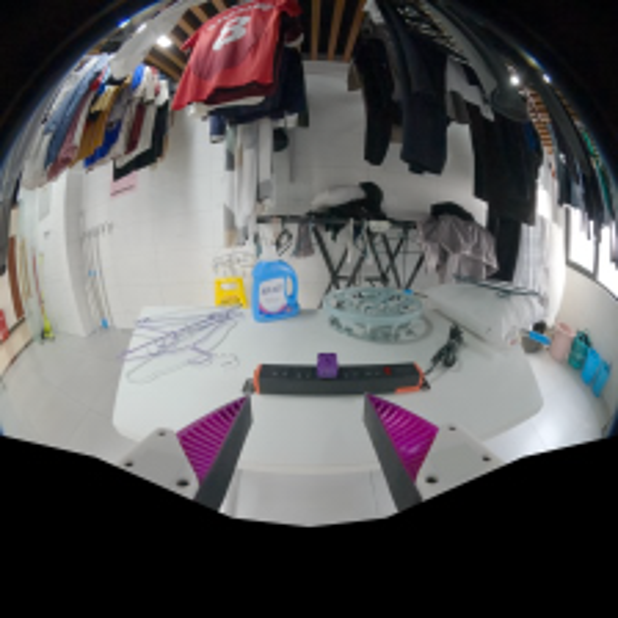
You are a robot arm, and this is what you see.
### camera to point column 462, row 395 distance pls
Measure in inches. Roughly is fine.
16 in

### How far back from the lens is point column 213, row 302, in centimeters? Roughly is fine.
196 cm

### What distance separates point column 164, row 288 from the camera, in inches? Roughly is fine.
75 in

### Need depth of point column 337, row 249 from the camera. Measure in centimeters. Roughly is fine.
180 cm

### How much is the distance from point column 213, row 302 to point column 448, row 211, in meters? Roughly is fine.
1.95 m

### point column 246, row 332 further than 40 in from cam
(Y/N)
N

